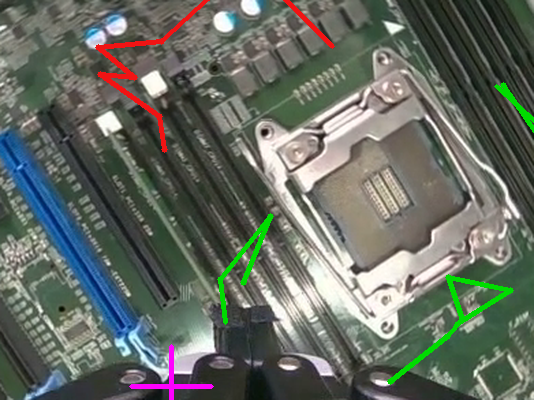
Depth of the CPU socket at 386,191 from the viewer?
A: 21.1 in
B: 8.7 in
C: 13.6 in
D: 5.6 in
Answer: B
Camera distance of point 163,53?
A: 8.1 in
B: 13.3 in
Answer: A
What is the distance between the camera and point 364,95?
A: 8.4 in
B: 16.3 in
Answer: A
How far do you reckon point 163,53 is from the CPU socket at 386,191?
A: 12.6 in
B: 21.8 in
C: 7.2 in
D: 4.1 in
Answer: D
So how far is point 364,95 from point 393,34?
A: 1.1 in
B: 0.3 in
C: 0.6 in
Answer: A
